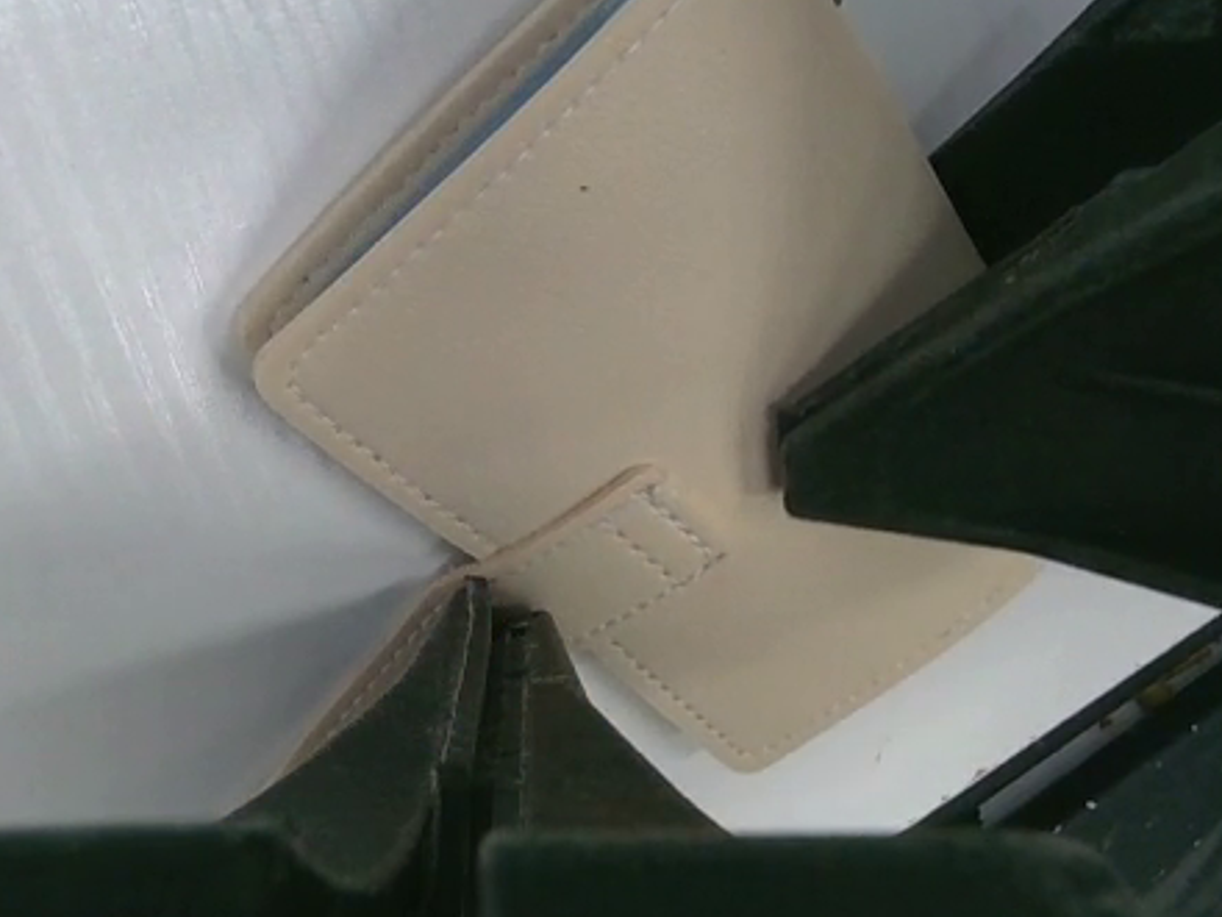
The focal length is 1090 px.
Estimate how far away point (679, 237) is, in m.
0.118
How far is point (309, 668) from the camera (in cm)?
14.2
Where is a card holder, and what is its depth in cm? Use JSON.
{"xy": [673, 201], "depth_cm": 11.6}
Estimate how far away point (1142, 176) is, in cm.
9.8
